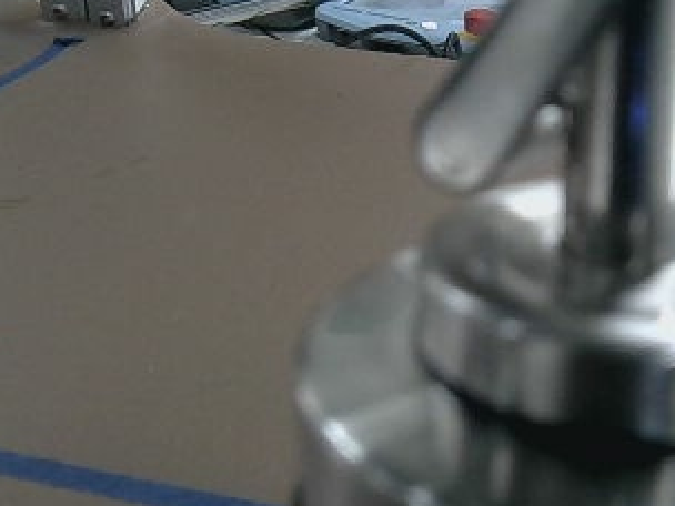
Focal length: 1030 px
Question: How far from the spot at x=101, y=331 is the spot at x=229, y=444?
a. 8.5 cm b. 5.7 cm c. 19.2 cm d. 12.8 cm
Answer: a

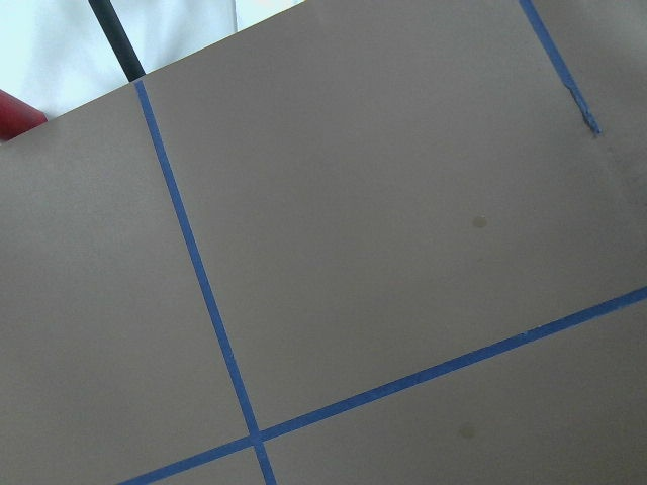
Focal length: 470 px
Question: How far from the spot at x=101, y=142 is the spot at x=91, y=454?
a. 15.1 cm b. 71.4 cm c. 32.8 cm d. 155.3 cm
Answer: c

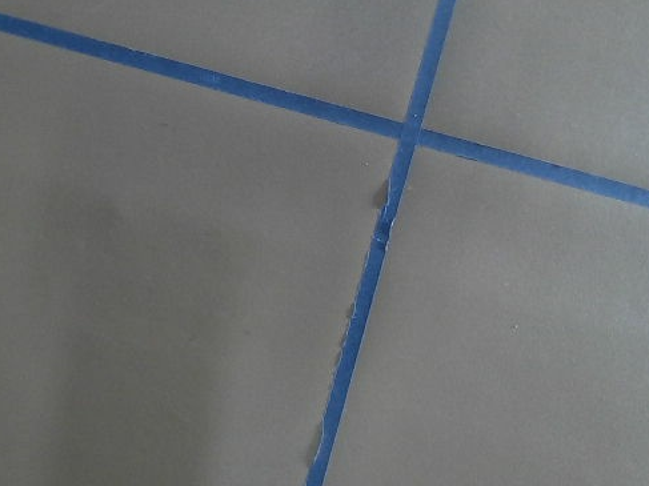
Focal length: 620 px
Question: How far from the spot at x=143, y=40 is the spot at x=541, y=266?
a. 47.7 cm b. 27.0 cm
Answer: b

